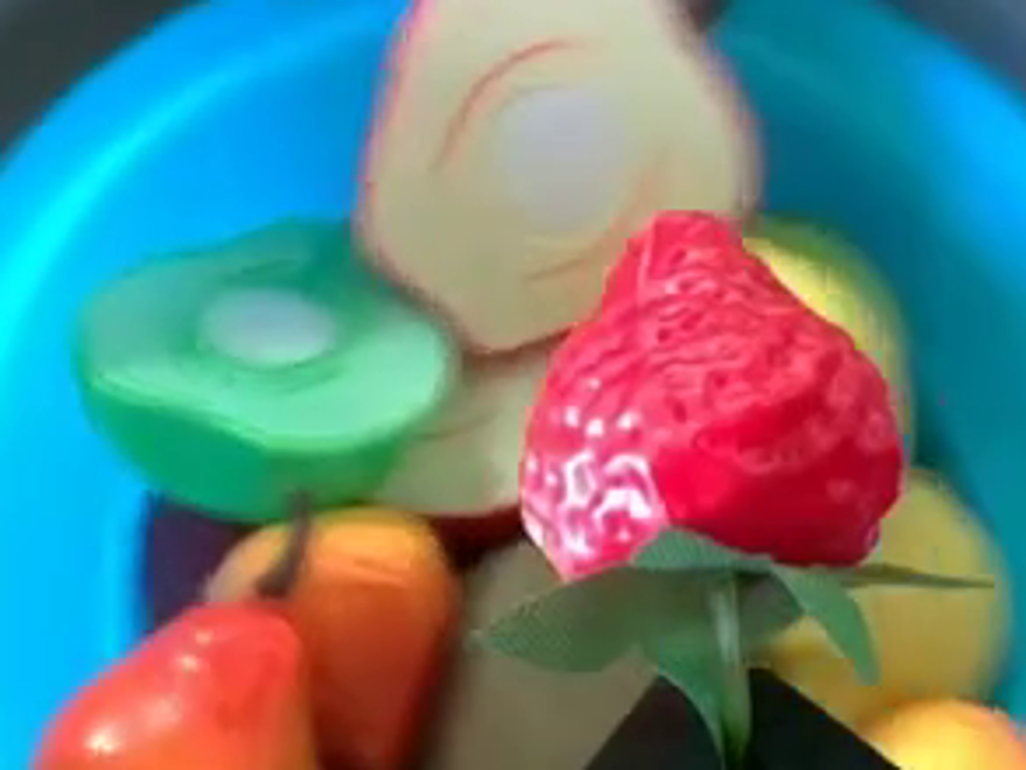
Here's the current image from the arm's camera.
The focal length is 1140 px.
need width of the red strawberry at <716, 425>
In cm, please.
Answer: 3.2
How much distance separates the camera from the red strawberry at <716, 425>? In cm, please.
Answer: 9.6
